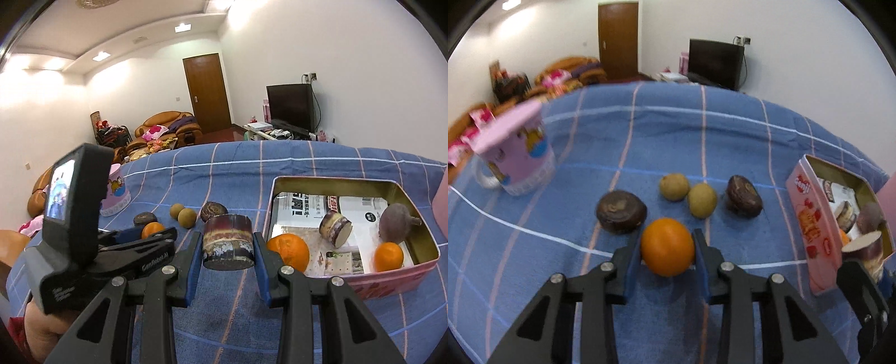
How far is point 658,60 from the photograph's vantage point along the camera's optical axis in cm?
248.4

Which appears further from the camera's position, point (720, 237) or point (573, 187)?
point (573, 187)

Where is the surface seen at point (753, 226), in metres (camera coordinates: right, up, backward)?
(0.080, -0.033, -0.141)

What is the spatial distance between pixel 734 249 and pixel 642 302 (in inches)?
3.24

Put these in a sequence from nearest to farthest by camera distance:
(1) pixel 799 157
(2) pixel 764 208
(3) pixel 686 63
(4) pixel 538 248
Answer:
(4) pixel 538 248
(2) pixel 764 208
(1) pixel 799 157
(3) pixel 686 63

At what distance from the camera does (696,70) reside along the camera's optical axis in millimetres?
1498

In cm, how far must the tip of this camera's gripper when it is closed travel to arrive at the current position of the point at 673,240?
3.2

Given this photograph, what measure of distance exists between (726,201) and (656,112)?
0.137 m

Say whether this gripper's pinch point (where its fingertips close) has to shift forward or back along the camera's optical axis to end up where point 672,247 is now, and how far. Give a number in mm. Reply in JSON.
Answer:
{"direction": "back", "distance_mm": 33}

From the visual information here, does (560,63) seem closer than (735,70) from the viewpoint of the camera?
No

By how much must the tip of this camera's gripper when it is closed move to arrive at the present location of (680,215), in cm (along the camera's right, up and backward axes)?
(1.2, 1.4, -1.6)

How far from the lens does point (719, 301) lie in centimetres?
6.6

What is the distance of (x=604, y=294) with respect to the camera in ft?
0.198

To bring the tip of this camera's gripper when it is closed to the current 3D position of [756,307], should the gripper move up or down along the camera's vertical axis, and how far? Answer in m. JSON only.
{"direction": "down", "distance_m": 0.056}

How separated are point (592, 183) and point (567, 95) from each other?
0.191 meters

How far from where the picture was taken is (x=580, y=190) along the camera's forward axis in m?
0.158

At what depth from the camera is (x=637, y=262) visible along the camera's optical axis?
0.094 meters

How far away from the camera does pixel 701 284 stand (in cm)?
7.7

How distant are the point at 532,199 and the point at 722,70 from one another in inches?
64.74

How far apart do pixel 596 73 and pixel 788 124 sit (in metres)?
3.107

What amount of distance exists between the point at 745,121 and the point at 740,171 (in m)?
0.070

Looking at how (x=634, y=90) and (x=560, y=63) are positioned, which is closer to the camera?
(x=634, y=90)

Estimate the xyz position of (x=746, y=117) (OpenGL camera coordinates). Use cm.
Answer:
(10.5, 9.8, -19.3)

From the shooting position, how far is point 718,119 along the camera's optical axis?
0.194 m

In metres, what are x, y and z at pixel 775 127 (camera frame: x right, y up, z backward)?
(0.150, 0.088, -0.190)

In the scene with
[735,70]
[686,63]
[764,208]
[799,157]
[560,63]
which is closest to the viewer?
[764,208]

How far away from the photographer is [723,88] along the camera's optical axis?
1.272 meters
